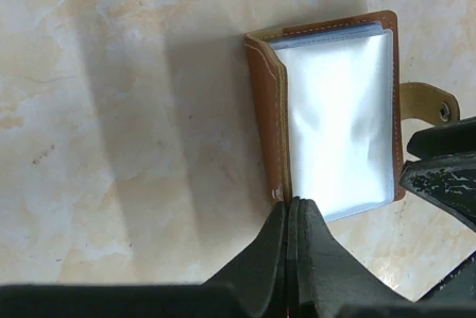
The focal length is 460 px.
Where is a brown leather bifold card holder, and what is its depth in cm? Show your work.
Pixel: (334, 103)
Endpoints: (259, 131), (455, 99)
Size in the image = √((455 − 259)² + (131 − 99)²) = 199 px
Actual size ≈ 10.2 cm
Depth = focal length × actual size / size in the image = 460 × 10.2 / 199 = 23.6 cm
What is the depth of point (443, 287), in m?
0.400
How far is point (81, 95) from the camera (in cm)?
16.5
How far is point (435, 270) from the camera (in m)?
0.384
